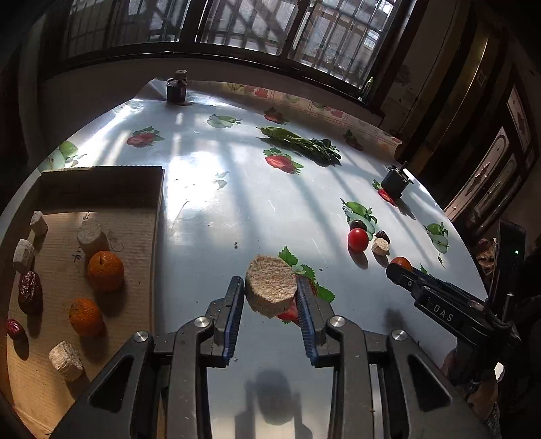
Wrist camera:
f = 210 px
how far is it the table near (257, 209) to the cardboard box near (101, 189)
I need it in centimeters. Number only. 20.4
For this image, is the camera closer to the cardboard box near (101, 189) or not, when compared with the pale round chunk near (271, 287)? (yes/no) No
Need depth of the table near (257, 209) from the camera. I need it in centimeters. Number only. 26.1
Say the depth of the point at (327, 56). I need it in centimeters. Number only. 93.5
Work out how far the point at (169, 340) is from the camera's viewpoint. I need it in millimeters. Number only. 68
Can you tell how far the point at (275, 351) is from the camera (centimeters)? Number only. 15.4
